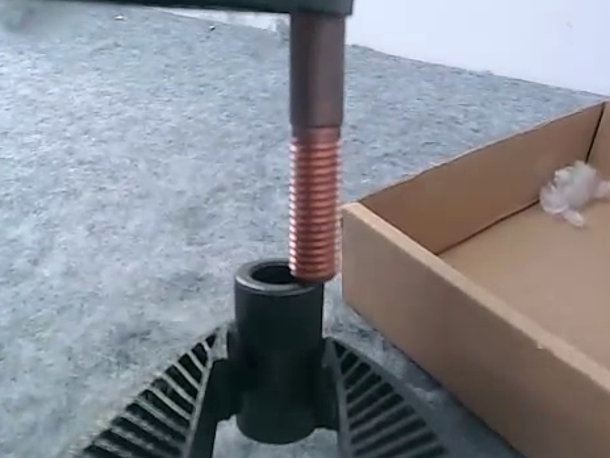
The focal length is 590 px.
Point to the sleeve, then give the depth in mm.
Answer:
[278,317], 109 mm

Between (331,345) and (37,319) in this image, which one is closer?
(331,345)

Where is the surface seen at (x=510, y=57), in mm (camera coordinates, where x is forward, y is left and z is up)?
(425, -148, 124)

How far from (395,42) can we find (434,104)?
116 millimetres

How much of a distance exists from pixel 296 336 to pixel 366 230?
67 millimetres

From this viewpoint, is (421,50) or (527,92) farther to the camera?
(421,50)

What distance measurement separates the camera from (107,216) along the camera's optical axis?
0.822ft

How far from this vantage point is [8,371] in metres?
0.177

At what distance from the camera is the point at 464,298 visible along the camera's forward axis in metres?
0.145

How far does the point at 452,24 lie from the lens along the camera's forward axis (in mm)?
438

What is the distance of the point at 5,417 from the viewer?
0.163 meters

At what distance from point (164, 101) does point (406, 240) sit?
252 millimetres

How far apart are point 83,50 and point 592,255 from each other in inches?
15.83

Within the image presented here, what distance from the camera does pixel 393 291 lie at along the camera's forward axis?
0.557 feet

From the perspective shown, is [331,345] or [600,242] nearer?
[331,345]

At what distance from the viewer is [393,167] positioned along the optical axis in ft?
0.979

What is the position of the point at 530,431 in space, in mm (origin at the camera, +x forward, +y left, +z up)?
(141, -54, -48)

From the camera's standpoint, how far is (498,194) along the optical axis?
0.778 ft
